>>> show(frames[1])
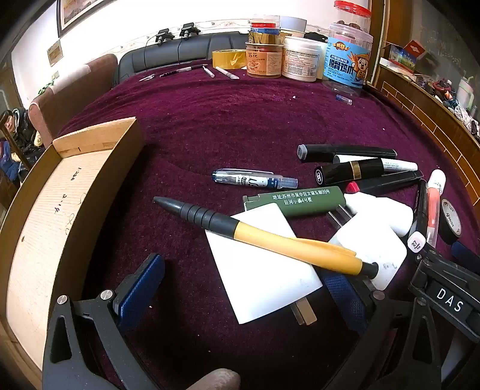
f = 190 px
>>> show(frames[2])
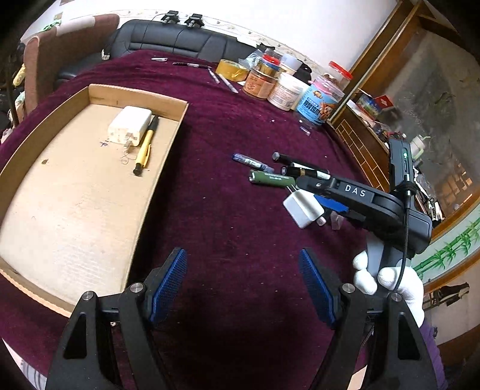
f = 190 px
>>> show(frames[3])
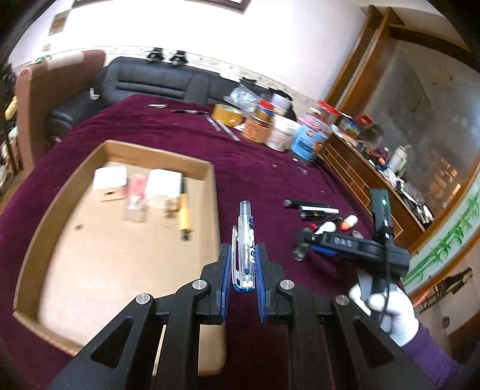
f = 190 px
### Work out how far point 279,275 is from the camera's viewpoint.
8.4 cm.

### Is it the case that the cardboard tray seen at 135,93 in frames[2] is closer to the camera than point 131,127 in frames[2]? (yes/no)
No.

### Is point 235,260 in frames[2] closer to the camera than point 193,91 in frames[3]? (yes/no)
Yes.

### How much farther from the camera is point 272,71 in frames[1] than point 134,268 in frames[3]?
14.6 cm.

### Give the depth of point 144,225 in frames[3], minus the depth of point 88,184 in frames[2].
6.2 cm.

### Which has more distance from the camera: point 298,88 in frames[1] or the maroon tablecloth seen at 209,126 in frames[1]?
Point 298,88 in frames[1].

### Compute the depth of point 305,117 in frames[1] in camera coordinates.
22.0 cm.

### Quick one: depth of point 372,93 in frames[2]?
102.4 cm.

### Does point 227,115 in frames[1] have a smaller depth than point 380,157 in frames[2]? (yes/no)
Yes.

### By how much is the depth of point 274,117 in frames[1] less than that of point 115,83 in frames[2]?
5.1 cm.

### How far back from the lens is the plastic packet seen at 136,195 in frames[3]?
22.9 cm.

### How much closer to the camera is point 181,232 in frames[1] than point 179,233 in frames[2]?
5.0 cm.

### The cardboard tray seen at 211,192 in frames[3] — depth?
25.4 cm.

